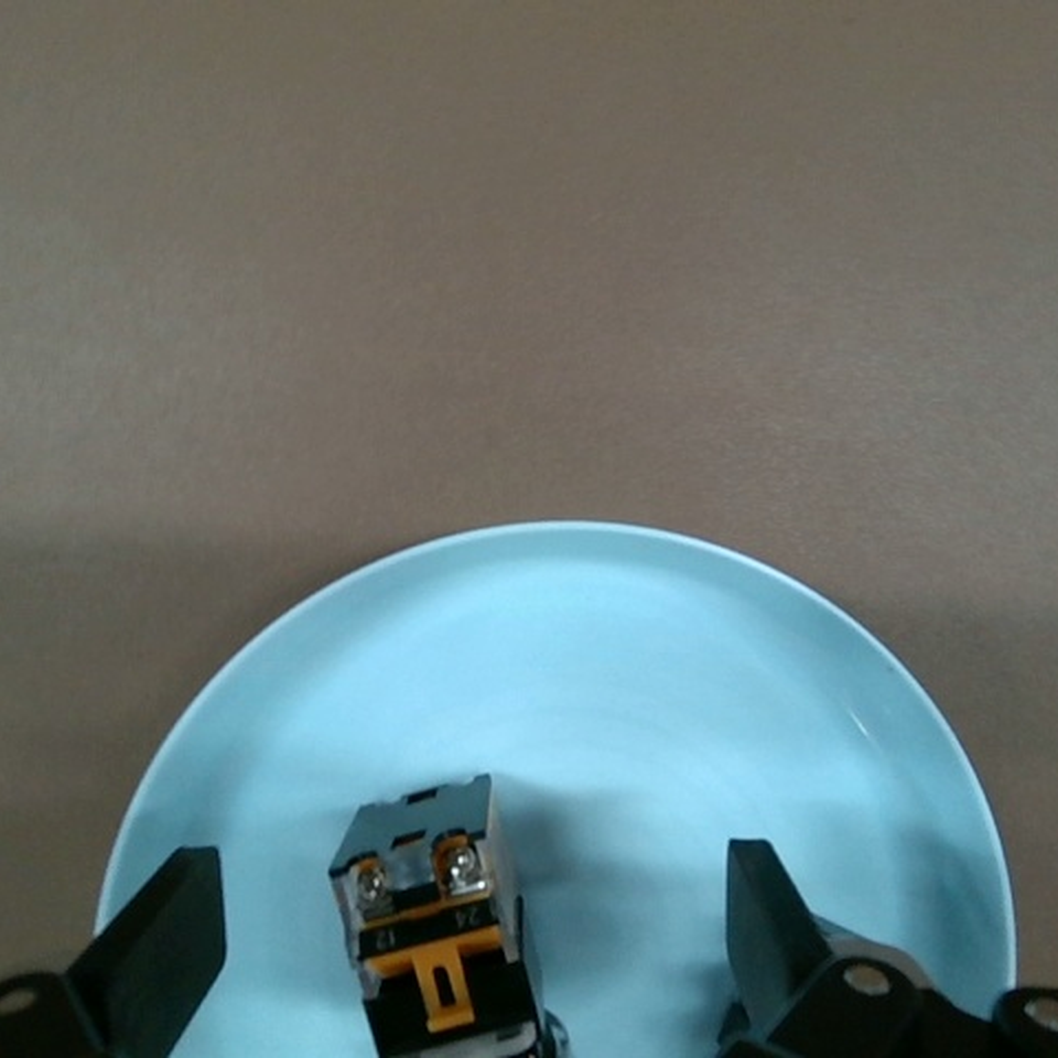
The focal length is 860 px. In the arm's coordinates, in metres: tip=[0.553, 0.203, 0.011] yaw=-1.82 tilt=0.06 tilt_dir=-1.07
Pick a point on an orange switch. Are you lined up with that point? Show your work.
Orange switch: at (435, 913)
Where the gripper would land: (480, 861)
Gap right in the picture: about -0.008 m
Gap up in the picture: about -0.004 m
Picture right, in the arm's axes = (cos(yaw), sin(yaw)) = (cos(-1.82), sin(-1.82)) = (-0.247, -0.969)
Picture up, in the arm's axes = (-sin(yaw), cos(yaw)) = (0.969, -0.247)
Move = gap right * picture right + gap up * picture up = -0.008 * (-0.247, -0.969) + (-0.004) * (0.969, -0.247) = (-0.002, 0.009) m
New position = tip + move = (0.553, 0.203) + (-0.002, 0.009) = (0.551, 0.212) m
Length of the move = sqrt((-0.002)^2 + 0.009^2) = 0.009 m
Lined up (within 0.02 m)? 0.009 < 0.02, so yes
